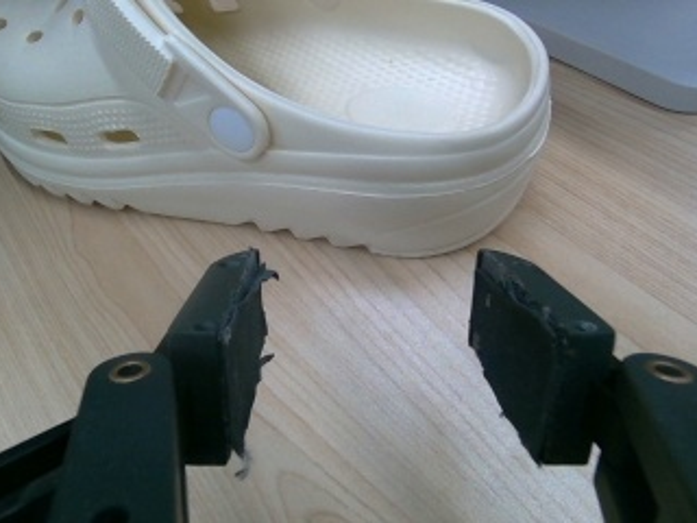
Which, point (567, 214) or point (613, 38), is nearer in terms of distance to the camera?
point (567, 214)

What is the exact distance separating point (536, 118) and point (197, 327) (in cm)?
12.4

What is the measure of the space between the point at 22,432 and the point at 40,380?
0.019m

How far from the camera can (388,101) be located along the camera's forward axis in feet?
0.604

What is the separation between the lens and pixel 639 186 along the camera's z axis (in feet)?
0.614

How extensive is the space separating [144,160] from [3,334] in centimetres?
9.0

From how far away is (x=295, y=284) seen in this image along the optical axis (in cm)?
18.0

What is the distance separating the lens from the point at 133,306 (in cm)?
18.2

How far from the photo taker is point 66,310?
184 millimetres

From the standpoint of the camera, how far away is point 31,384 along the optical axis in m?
0.170

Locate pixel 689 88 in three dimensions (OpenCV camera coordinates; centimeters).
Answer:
(13.6, -6.9, 19.3)

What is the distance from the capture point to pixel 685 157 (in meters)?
0.191

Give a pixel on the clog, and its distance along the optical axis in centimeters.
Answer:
[306, 120], 14.5 centimeters

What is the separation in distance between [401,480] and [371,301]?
0.197 feet

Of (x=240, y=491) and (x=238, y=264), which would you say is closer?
(x=238, y=264)

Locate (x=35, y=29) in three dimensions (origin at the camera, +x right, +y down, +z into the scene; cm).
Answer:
(-12.0, -8.9, 17.6)

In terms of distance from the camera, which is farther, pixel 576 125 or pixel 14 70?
pixel 576 125

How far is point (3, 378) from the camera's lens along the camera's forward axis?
6.77 inches
